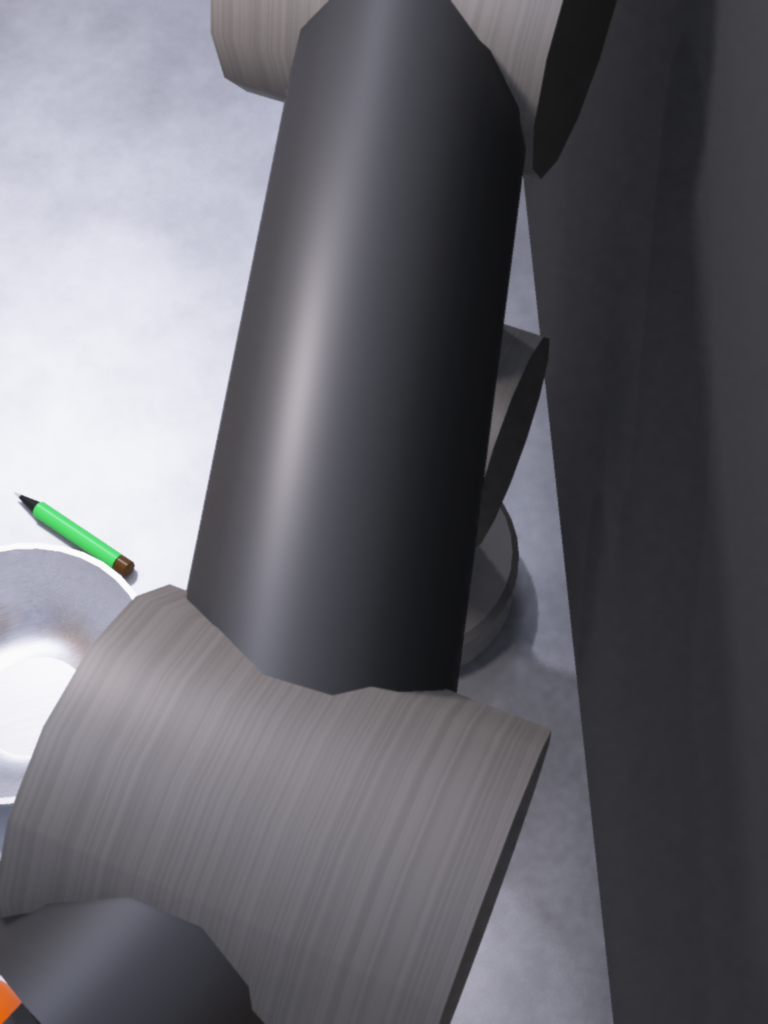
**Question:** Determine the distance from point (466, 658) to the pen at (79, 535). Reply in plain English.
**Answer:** In the real scene, point (466, 658) and the pen at (79, 535) are separated by 0.231 m, point to point.

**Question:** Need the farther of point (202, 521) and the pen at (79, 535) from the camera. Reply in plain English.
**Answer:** In terms of distance to the camera, between point (202, 521) and the pen at (79, 535) the larger belongs to the pen at (79, 535).

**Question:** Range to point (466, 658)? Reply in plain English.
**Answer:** The camera depth at point (466, 658) is 0.742 m.

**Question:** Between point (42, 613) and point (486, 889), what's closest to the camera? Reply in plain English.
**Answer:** Looking at point (42, 613) and point (486, 889), what sits nearer the lens is point (486, 889).

